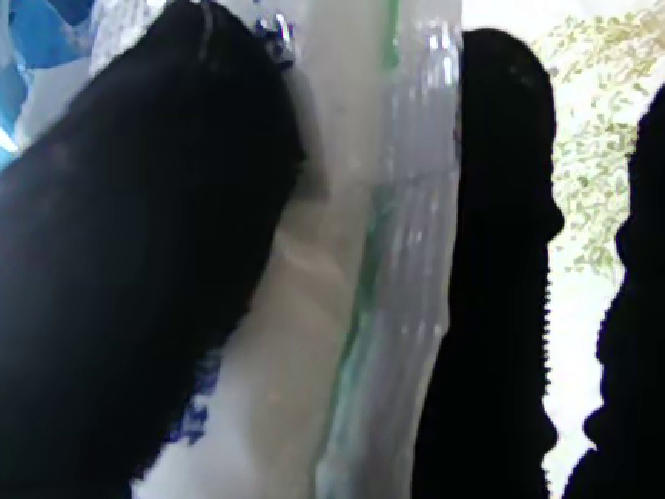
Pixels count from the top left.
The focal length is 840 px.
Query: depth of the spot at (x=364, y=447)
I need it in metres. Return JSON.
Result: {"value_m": 0.088}
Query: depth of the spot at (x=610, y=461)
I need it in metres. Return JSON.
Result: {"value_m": 0.101}
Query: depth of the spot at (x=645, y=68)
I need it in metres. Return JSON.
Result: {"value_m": 0.749}
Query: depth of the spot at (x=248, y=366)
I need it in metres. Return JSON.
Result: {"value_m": 0.085}
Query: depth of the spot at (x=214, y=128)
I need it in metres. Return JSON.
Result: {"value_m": 0.074}
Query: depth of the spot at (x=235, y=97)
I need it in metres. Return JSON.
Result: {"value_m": 0.076}
